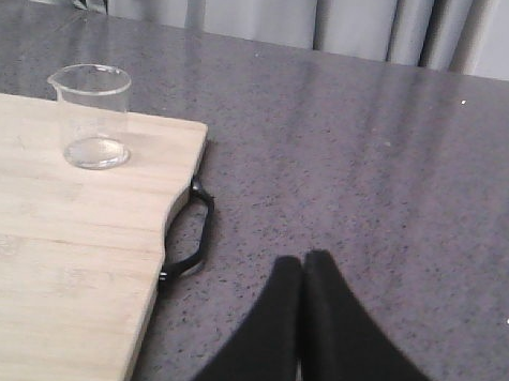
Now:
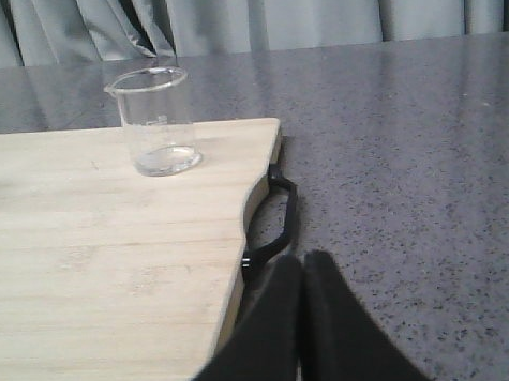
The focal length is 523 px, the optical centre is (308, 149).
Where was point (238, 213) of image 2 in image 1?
[160, 225]
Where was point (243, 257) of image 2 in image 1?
[161, 271]
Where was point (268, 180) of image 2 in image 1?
[189, 191]
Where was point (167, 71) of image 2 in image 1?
[114, 71]
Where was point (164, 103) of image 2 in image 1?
[107, 106]
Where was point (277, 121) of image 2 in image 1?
[205, 127]
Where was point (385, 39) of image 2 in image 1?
[315, 47]
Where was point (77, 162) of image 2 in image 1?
[3, 134]
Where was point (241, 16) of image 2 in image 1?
out of view
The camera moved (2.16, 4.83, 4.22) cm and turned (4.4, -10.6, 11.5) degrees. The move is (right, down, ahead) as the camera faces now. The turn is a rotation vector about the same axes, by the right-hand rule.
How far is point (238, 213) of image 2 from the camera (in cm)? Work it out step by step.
Same point in image 1: (160, 225)
Lens distortion: small
Corrected for the turn = (160, 225) rotated by (-4.4, 10.6, -11.5) degrees = (280, 281)
Parallax in y = 281 − 213 = 68 px
Pixels from centre = 281 − 149 = 132 px
Depth = (focal length × move down − pixels from centre × move ahead) / parallax = (523 × 4.83 − 132 × 4.22) / 68 = (2526.09 − 557.04) / 68 = 1969.05 / 68 = 29.0 cm
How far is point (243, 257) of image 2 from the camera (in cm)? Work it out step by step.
Same point in image 1: (161, 271)
Lens distortion: small
Corrected for the turn = (161, 271) rotated by (-4.4, 10.6, -11.5) degrees = (289, 327)
Parallax in y = 327 − 257 = 70 px
Pixels from centre = 327 − 149 = 178 px
Depth = (focal length × move down − pixels from centre × move ahead) / parallax = (523 × 4.83 − 178 × 4.22) / 70 = (2526.09 − 751.16) / 70 = 1774.93 / 70 = 25.4 cm
